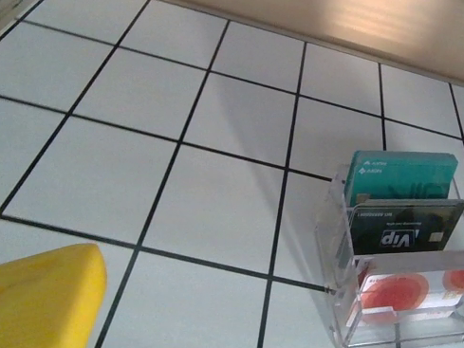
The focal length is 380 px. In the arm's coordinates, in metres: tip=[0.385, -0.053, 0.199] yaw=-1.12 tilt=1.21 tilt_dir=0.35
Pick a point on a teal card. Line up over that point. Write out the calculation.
Teal card: pixel (404, 177)
Spot straight below the gripper: below the picture
Error right in the picture ≈ 0.124 m
Error up in the picture ≈ 0.125 m
Picture right, in the arm's axes = (cos(yaw), sin(yaw)) = (cos(-1.12), sin(-1.12)) = (0.436, -0.900)
Picture up, in the arm's axes = (-sin(yaw), cos(yaw)) = (0.900, 0.436)
Move = error right · picture right + error up · picture up = 0.124 · (0.436, -0.900) + 0.125 · (0.900, 0.436) = (0.167, -0.057) m
New position = tip + move = (0.385, -0.053) + (0.167, -0.057) = (0.552, -0.110) m
Length of the move = √(0.167² + (-0.057)²) = 0.176 m
Already lined up (within 0.02 m)? 0.176 ≥ 0.02, so no
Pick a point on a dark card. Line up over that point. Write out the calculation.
Dark card: pixel (409, 225)
Spot straight below the gripper: below the picture
Error right in the picture ≈ 0.129 m
Error up in the picture ≈ 0.094 m
Picture right, in the arm's axes = (cos(yaw), sin(yaw)) = (cos(-1.12), sin(-1.12)) = (0.436, -0.900)
Picture up, in the arm's axes = (-sin(yaw), cos(yaw)) = (0.900, 0.436)
Move = error right · picture right + error up · picture up = 0.129 · (0.436, -0.900) + 0.094 · (0.900, 0.436) = (0.141, -0.075) m
New position = tip + move = (0.385, -0.053) + (0.141, -0.075) = (0.526, -0.128) m
Length of the move = √(0.141² + (-0.075)²) = 0.160 m
Already lined up (within 0.02 m)? 0.160 ≥ 0.02, so no
